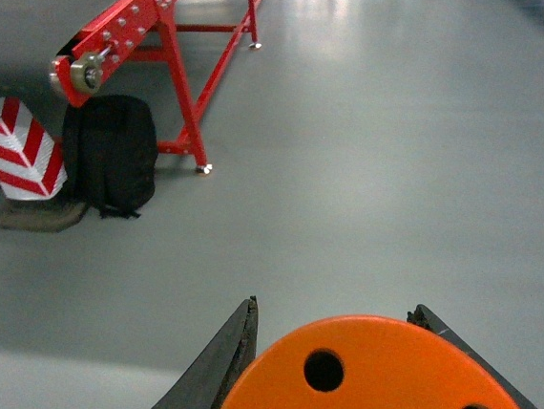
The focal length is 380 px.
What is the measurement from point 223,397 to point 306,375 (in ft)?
0.058

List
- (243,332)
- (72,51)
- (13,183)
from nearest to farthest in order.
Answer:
(243,332), (72,51), (13,183)

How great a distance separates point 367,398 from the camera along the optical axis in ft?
0.202

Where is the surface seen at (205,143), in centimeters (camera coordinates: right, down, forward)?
(-32.9, -30.3, 190.9)

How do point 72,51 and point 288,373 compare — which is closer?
point 288,373

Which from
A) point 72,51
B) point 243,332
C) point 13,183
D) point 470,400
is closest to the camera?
point 470,400

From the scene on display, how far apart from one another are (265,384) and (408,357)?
0.083 ft

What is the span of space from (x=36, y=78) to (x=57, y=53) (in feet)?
0.227

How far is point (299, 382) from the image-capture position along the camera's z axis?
0.064 meters

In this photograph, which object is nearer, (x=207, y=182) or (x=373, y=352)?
(x=373, y=352)

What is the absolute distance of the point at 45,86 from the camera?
807mm

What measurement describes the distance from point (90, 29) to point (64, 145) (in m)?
0.688

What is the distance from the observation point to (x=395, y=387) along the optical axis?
0.062 meters

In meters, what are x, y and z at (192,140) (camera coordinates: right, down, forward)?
(-0.332, -0.265, 1.601)

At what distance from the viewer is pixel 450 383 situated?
6.0 centimetres

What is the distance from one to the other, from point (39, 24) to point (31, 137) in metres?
0.638

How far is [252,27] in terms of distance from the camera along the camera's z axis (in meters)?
2.594

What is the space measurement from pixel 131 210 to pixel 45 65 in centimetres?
83.3

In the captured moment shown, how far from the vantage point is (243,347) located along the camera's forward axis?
0.082 meters

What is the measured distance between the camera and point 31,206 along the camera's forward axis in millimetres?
1575

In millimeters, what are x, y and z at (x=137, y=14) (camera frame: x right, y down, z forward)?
(-363, -515, 1052)

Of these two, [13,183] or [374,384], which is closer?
[374,384]

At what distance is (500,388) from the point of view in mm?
60
